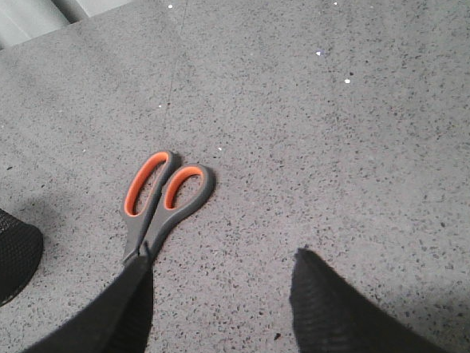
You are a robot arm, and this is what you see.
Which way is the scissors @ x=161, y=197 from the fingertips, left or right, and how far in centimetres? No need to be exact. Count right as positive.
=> -5
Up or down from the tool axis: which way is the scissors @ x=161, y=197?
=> down
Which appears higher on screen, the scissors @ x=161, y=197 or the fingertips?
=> the scissors @ x=161, y=197
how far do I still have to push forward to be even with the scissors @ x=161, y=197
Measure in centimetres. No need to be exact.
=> 20
